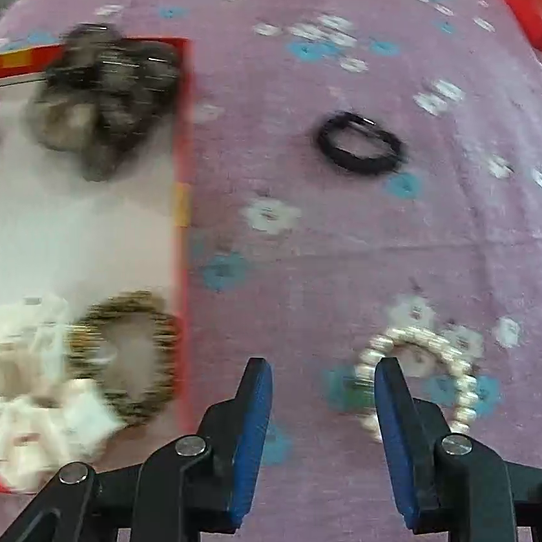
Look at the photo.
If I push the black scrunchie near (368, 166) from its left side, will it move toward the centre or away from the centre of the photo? away from the centre
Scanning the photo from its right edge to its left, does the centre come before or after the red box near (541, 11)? after
